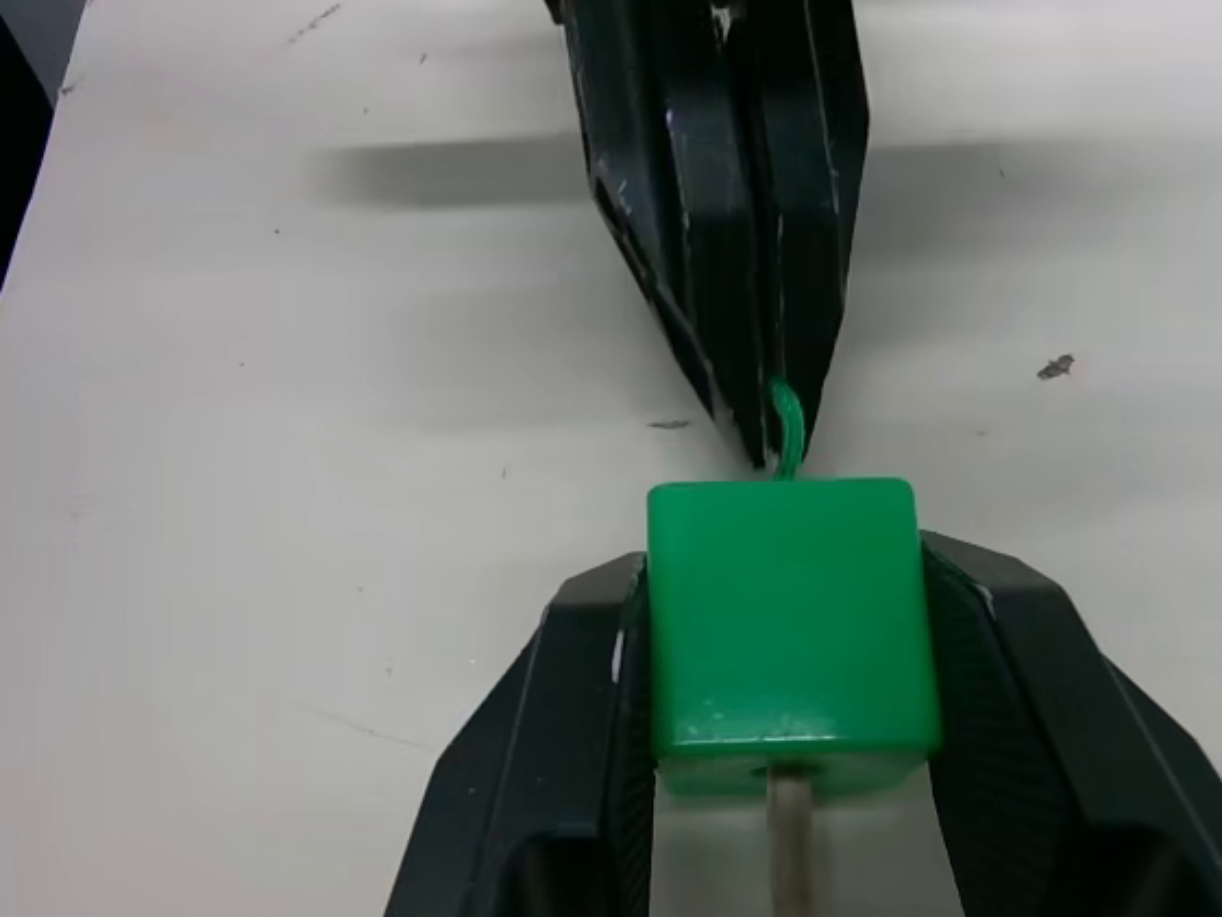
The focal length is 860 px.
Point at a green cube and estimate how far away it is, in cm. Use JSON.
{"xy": [789, 630], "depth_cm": 8.3}
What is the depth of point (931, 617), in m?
0.09
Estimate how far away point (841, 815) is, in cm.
9.5
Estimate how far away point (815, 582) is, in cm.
8.5
